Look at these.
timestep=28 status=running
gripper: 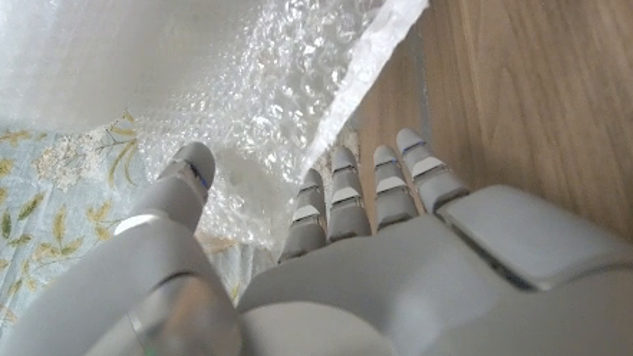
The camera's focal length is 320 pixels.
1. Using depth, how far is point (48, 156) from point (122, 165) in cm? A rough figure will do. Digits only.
14
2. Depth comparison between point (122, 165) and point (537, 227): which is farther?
point (122, 165)
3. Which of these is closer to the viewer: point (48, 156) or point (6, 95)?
point (6, 95)
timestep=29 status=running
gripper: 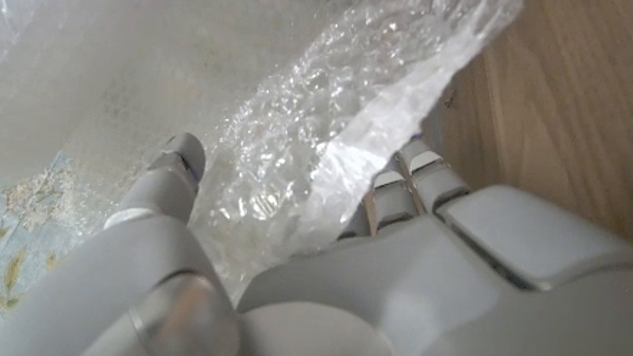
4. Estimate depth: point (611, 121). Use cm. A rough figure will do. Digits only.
13
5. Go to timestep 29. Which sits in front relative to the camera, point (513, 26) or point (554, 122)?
point (554, 122)
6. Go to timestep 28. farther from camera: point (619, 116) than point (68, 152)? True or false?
false
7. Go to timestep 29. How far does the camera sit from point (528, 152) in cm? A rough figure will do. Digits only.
17
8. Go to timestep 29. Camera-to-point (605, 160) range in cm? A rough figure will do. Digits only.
13
